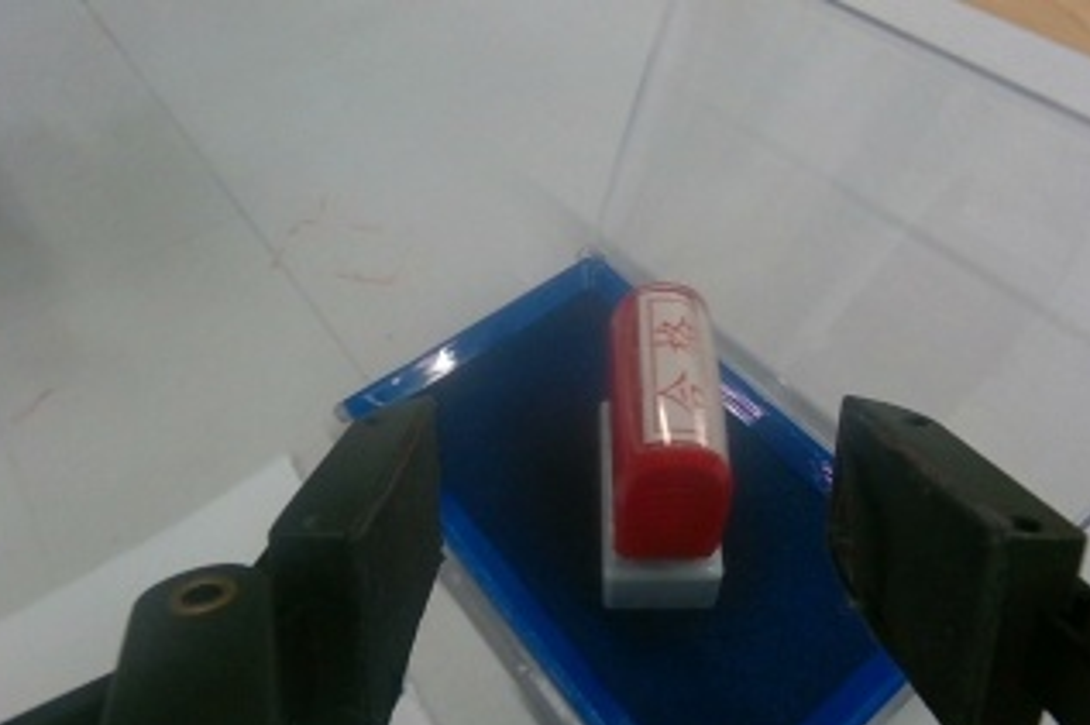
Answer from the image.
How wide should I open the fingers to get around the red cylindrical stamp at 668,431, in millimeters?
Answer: 18 mm
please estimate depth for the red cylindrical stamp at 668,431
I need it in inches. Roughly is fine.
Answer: 5 in
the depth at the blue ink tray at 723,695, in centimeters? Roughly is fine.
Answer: 15 cm
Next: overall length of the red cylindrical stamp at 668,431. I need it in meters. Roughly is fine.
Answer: 0.05 m
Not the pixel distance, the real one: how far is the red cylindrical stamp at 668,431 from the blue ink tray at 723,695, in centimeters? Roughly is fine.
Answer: 6 cm
